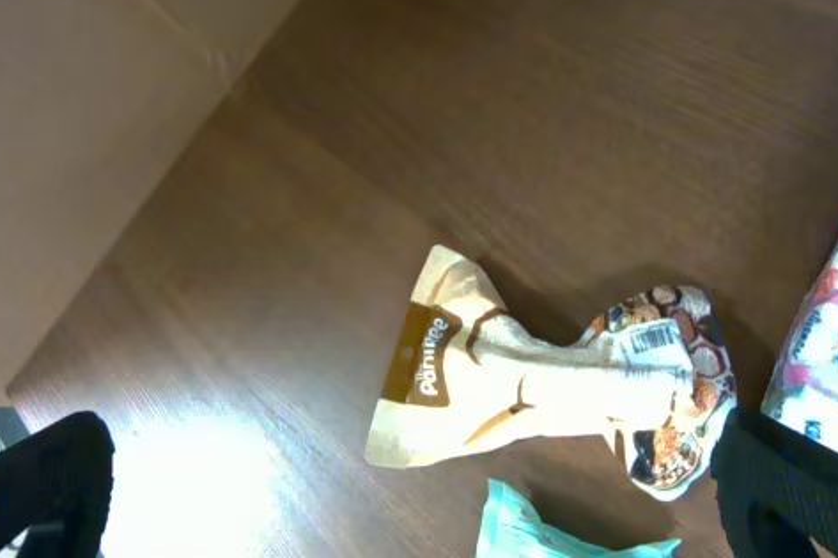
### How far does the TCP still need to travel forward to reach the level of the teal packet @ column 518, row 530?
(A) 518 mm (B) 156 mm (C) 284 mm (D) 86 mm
B

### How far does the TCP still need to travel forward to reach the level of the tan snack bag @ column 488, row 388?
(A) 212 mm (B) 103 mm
A

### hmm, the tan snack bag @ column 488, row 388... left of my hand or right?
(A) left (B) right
B

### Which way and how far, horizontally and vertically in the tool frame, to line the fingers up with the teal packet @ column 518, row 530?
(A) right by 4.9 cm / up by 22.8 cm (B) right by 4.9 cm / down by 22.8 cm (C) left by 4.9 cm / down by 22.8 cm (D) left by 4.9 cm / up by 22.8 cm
B

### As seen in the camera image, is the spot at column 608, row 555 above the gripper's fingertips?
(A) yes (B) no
B

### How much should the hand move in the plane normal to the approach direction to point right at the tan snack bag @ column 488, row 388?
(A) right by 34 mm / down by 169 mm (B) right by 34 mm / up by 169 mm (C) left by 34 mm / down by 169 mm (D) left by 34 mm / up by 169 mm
A

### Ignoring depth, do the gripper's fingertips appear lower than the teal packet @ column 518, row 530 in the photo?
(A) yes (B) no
B

